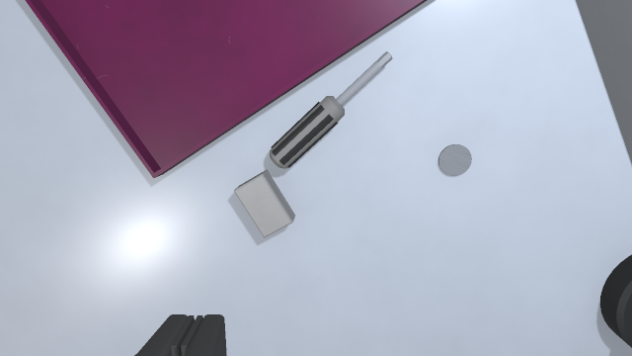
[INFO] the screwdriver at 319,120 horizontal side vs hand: Right.
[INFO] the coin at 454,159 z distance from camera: 258 millimeters.
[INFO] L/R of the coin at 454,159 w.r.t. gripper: Right.
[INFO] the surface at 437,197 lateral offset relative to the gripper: Right: 135 millimeters.
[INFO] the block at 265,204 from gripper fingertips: 147 millimeters.
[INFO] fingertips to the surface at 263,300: 190 millimeters.
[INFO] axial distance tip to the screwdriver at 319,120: 142 millimeters.
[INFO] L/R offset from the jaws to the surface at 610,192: Right: 260 millimeters.
